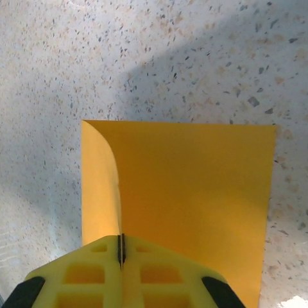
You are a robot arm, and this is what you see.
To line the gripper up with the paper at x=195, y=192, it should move 3cm to the right and 1cm up.
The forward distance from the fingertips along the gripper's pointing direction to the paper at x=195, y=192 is 3cm.
